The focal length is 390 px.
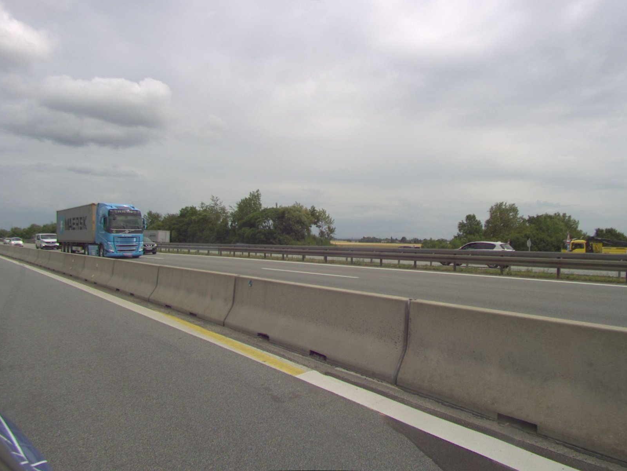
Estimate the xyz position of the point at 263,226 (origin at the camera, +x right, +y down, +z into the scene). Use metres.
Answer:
(-9.18, -1.56, 71.59)

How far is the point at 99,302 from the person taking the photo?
909cm

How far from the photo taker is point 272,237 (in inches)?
2815

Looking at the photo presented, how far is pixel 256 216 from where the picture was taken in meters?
74.4

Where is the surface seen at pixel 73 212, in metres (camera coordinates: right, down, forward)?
(-20.12, -1.86, 33.03)

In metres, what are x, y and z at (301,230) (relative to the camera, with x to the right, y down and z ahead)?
(-2.20, -0.89, 70.34)

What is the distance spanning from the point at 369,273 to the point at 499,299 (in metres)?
7.44

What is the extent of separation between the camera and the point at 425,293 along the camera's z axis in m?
10.6

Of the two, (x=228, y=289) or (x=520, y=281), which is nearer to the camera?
(x=228, y=289)

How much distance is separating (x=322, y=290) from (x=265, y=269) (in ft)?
25.5

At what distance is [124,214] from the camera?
96.4 ft

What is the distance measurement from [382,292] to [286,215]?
59125 mm

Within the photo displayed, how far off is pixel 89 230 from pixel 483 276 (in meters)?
27.6

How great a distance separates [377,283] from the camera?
12842mm

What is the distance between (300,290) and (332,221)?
6280 centimetres

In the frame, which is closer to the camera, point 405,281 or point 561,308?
point 561,308

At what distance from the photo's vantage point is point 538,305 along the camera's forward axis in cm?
857

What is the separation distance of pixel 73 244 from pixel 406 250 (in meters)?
28.8

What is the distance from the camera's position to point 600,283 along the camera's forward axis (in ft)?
42.0

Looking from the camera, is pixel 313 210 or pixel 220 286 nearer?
pixel 220 286

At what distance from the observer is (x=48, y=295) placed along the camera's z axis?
10.4m

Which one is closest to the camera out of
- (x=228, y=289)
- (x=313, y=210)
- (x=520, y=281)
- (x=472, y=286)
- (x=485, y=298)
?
(x=228, y=289)

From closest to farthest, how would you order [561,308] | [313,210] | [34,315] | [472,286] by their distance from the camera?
[34,315] → [561,308] → [472,286] → [313,210]
